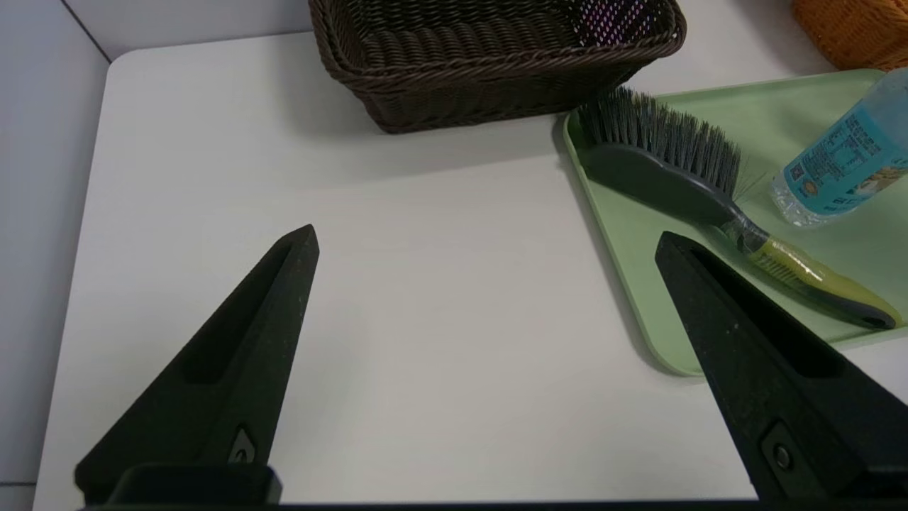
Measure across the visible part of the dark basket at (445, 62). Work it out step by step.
Real size ≈ 25.6 cm
Edge pixels: (325, 66), (643, 66)
Size in pixels = 643 - 325 = 318 px
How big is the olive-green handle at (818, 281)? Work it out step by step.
Real size ≈ 11.5 cm
Edge pixels: (759, 247), (896, 326)
Size in pixels = √((896 - 759)² + (326 - 247)²) = 158 px
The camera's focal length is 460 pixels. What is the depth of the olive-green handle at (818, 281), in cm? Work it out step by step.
Depth = focal length · real size / size in pixels = 460 · 11.5 / 158 = 33.5 cm
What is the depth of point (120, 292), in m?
0.351
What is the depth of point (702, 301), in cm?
10.4
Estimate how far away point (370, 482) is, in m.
0.299
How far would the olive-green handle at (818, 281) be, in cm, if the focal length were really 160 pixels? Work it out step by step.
Depth = focal length · real size / size in pixels = 160 · 11.5 / 158 = 11.6 cm
